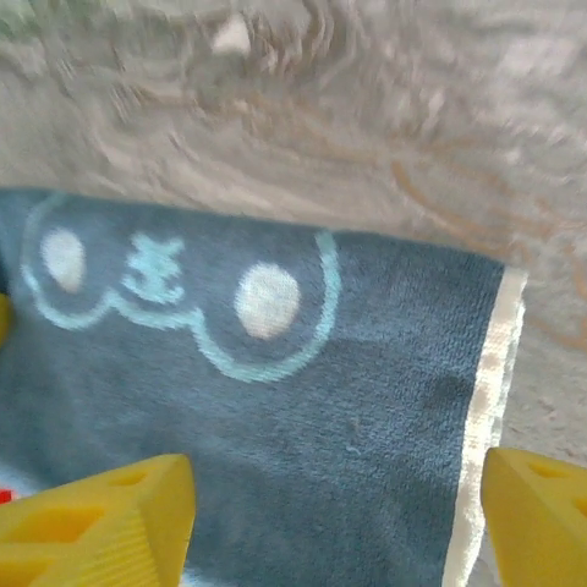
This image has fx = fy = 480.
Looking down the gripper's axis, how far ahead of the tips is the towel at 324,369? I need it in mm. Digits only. 61
